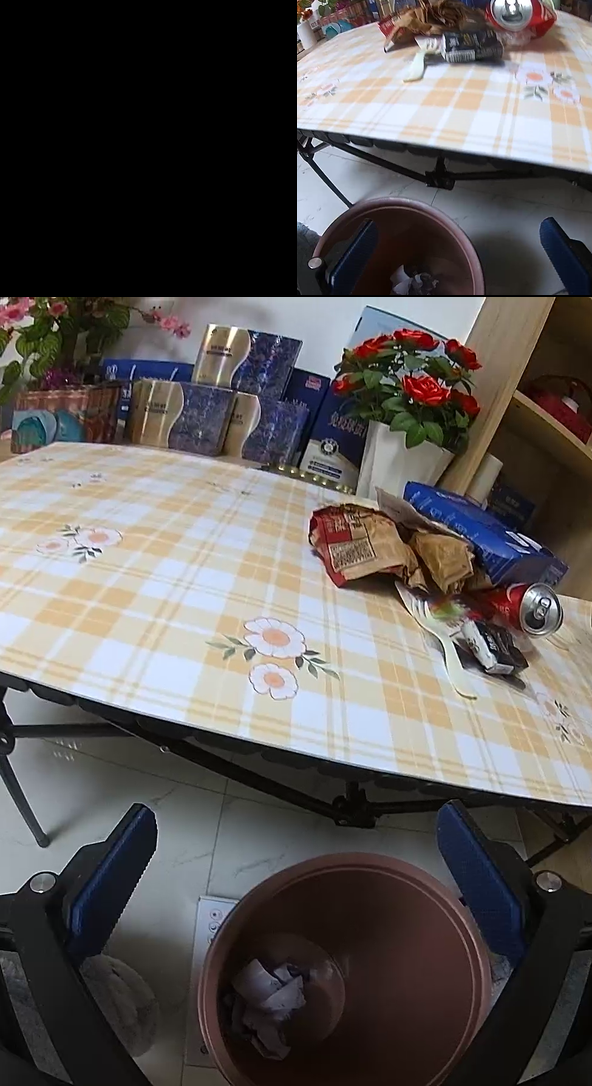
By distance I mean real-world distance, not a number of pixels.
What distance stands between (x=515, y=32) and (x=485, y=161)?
0.179 m

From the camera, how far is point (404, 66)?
9.24 inches

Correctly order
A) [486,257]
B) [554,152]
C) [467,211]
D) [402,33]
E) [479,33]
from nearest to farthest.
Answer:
1. [554,152]
2. [479,33]
3. [402,33]
4. [486,257]
5. [467,211]

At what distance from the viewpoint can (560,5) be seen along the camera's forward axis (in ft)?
1.483

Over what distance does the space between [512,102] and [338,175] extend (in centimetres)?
85.8

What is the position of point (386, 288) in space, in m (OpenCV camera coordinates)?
(-0.135, 0.305, 0.351)

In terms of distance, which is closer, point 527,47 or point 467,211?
point 527,47

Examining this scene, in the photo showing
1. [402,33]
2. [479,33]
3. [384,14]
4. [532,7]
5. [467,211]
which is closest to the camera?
[532,7]

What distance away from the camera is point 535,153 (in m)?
0.115

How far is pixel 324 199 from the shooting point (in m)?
0.735

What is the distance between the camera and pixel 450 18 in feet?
0.807

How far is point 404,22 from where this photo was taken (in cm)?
25.6

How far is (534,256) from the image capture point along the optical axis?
0.474m

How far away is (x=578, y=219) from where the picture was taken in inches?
20.09

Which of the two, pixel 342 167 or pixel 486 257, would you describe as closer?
pixel 486 257

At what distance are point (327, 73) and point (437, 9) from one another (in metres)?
0.216

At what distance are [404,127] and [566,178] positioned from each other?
11.8 centimetres

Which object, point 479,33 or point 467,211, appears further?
point 467,211

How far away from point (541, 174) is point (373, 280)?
39.8cm

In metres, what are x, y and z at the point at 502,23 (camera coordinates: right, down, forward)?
(0.065, -0.149, 0.202)

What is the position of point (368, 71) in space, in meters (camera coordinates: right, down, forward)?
(-0.104, -0.103, 0.248)

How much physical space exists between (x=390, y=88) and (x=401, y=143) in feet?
0.280

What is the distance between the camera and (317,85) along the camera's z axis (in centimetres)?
27.0
